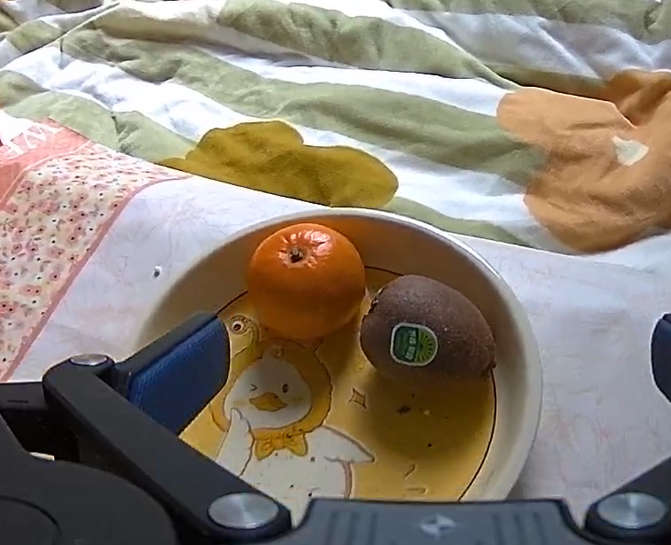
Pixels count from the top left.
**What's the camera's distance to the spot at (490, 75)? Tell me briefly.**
The distance between the lens and the spot at (490, 75) is 71.1 cm.

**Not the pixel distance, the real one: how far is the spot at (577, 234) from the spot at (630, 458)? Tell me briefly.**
Going straight from the spot at (577, 234) to the spot at (630, 458) covers 32.7 cm.

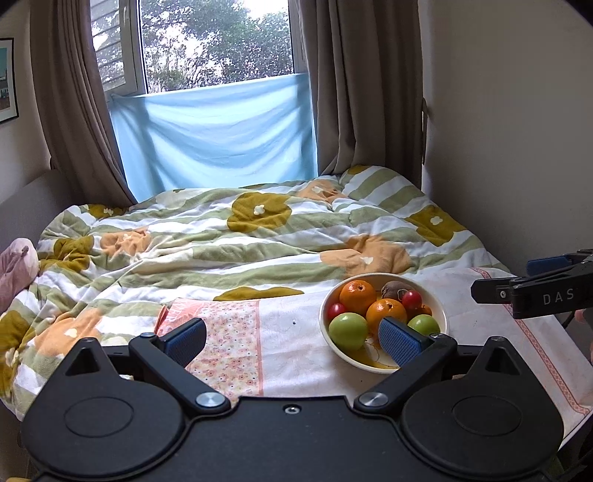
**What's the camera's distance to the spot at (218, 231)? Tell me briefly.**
The distance between the lens and the spot at (218, 231) is 101.3 cm.

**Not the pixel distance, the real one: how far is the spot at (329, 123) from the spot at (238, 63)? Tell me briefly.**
Going straight from the spot at (329, 123) to the spot at (238, 63) covers 62.4 cm.

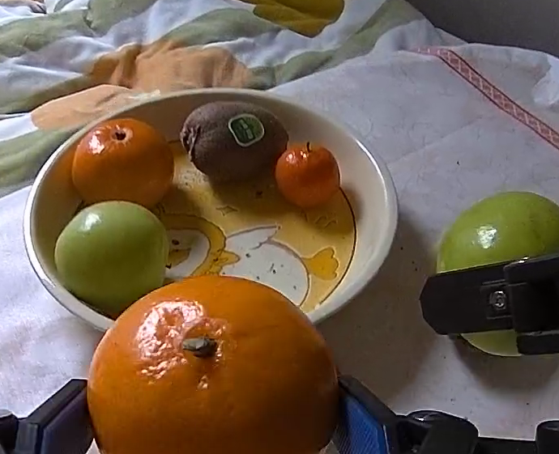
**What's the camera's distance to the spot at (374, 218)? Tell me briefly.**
The distance between the lens and the spot at (374, 218) is 32.3 cm.

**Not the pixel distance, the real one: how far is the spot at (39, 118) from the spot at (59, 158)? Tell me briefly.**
Going straight from the spot at (39, 118) to the spot at (59, 158) covers 39.8 cm.

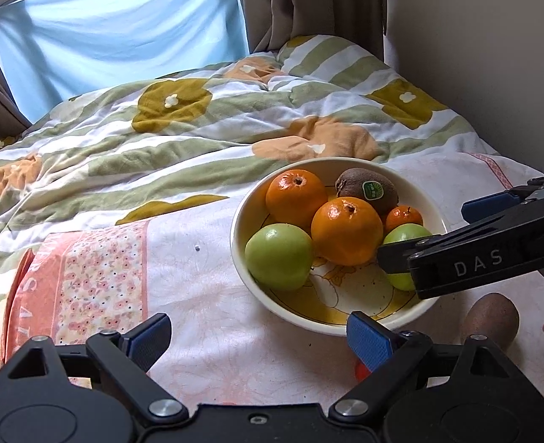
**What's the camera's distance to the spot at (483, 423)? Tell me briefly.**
The distance between the lens and the spot at (483, 423) is 4.5 cm.

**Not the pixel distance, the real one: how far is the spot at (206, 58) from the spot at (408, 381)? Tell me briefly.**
Going straight from the spot at (206, 58) to the spot at (408, 381) covers 149.3 cm.

